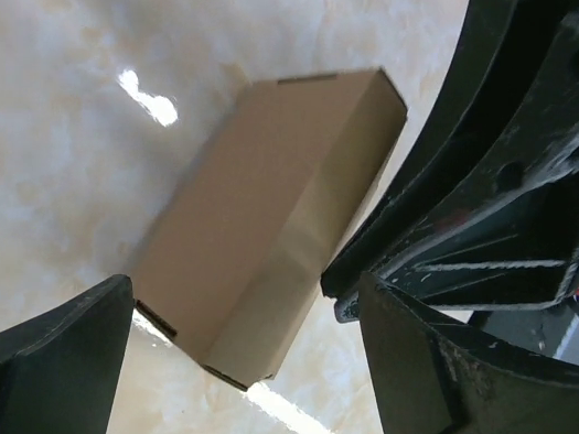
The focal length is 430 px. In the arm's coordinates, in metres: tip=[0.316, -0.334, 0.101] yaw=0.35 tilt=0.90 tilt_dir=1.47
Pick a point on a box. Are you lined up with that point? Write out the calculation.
Box: at (233, 261)
Where the gripper would land, going straight down: (240, 283)
Gap right in the picture ≈ 0.003 m
Gap up in the picture ≈ 0.006 m
Picture right, in the arm's axes = (cos(yaw), sin(yaw)) = (cos(0.35), sin(0.35)) = (0.939, 0.343)
Picture up, in the arm's axes = (-sin(yaw), cos(yaw)) = (-0.343, 0.939)
Move = gap right * picture right + gap up * picture up = 0.003 * (0.939, 0.343) + 0.006 * (-0.343, 0.939) = (0.001, 0.007) m
Target = tip + move = (0.316, -0.334) + (0.001, 0.007) = (0.317, -0.327) m
Length of the move = sqrt(0.001^2 + 0.007^2) = 0.007 m
Lined up (within 0.02 m)? 0.007 < 0.02, so yes
